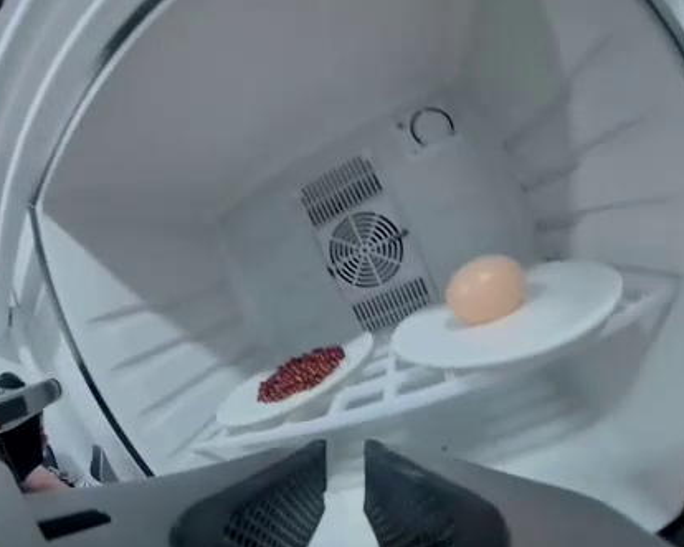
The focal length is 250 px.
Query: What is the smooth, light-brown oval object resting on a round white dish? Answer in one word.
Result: Egg
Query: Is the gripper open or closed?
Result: Slightly open
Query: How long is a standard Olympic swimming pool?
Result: 50 metres
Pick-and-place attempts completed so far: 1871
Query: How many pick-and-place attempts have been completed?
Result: 1871 attempts
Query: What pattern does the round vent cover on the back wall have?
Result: It has concentric rings crossed by spokes.
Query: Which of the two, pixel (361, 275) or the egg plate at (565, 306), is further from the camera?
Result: Pixel (361, 275)
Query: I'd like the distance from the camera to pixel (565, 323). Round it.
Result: About 10 cm
